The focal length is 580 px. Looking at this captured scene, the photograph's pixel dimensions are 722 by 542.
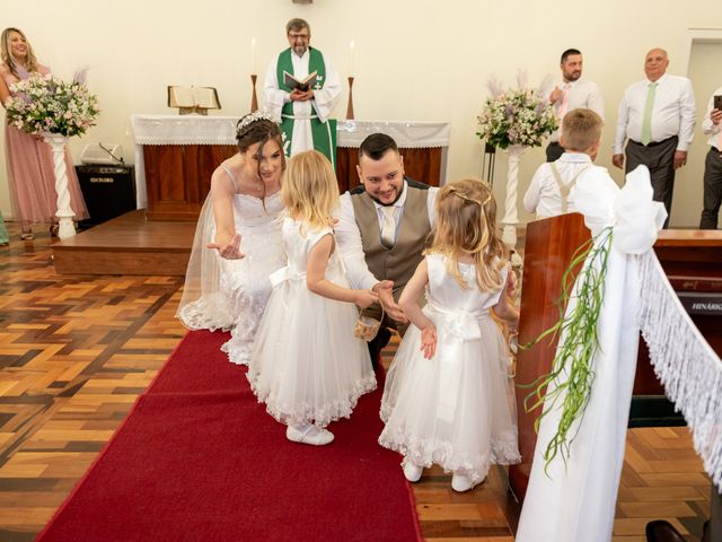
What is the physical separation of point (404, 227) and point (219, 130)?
4.08m

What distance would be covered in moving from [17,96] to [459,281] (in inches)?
213

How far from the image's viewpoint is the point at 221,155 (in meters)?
6.37

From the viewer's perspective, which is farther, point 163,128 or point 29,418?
point 163,128

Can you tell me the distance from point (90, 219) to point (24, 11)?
9.08ft

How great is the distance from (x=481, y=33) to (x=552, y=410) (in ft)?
23.0

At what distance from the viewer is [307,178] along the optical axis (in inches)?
92.0

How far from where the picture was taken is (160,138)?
20.4 feet

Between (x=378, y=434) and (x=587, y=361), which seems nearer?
(x=587, y=361)

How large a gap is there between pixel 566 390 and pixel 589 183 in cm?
55

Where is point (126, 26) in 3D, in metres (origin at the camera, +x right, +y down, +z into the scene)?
(-2.98, -3.11, 7.33)

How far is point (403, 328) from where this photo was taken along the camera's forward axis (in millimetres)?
2883

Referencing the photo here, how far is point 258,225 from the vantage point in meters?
3.68

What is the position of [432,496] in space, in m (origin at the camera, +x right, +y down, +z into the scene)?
(0.27, 0.85, 2.17)

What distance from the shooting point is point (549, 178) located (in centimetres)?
373

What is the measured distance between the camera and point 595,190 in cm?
147

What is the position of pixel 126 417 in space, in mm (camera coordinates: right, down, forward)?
(-1091, 681, 2680)

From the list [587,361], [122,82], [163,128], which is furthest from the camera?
[122,82]

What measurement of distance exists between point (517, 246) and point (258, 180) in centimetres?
393

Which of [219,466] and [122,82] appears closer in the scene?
[219,466]

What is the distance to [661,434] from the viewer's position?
265 cm

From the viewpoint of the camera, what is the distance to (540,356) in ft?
6.31

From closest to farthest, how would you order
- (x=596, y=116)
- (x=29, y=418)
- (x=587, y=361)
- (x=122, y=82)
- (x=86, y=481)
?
(x=587, y=361), (x=86, y=481), (x=29, y=418), (x=596, y=116), (x=122, y=82)
